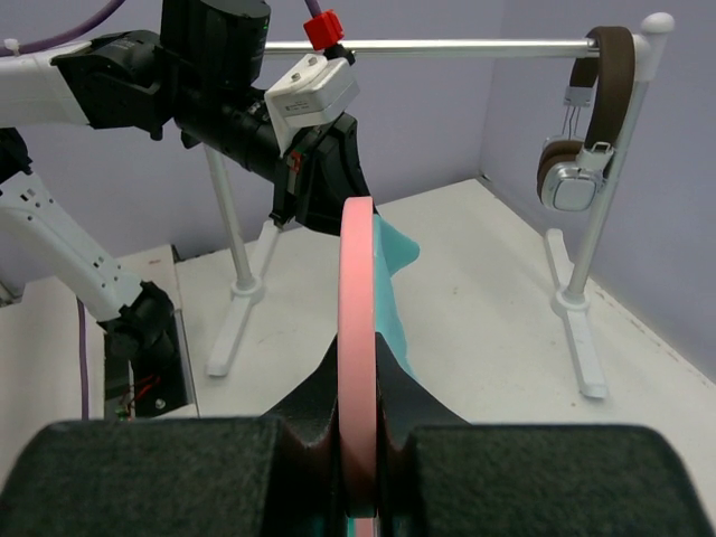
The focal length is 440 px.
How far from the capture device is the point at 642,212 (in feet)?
2.33

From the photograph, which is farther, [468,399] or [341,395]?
[468,399]

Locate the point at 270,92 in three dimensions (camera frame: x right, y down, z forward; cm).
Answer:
(-6.1, -11.6, 27.7)

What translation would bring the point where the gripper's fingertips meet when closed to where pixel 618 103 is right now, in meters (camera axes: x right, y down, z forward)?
(0.257, -0.193, 0.293)

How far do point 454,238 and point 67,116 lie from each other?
686 millimetres

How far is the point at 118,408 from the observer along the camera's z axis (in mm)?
635

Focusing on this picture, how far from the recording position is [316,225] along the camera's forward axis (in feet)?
1.30

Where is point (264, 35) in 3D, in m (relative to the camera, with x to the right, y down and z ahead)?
(-0.077, -0.181, 0.328)

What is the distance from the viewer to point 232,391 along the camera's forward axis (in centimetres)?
65.5

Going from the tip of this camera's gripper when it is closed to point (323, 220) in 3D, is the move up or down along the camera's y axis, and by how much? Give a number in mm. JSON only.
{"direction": "up", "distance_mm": 66}

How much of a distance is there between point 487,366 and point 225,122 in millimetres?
512

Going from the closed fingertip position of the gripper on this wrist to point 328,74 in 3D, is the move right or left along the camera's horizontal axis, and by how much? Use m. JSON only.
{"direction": "left", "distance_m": 0.022}

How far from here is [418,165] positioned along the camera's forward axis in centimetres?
103.0

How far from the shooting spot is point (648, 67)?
0.47m

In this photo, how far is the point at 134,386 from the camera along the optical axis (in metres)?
0.66

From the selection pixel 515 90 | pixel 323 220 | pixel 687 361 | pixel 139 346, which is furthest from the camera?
pixel 515 90

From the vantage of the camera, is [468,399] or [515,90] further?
[515,90]

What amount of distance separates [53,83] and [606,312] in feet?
2.62

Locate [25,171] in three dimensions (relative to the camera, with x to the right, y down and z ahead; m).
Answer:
(-0.354, -0.107, 0.450)

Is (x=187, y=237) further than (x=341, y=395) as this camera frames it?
Yes

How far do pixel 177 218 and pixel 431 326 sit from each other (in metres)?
0.54

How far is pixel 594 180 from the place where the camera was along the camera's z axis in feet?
1.74

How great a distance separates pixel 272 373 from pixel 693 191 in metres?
0.67

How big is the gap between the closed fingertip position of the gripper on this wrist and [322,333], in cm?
59.0

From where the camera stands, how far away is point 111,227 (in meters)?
0.83

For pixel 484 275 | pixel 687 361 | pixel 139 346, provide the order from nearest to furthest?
pixel 139 346
pixel 687 361
pixel 484 275

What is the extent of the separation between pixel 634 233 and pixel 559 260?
12.9cm
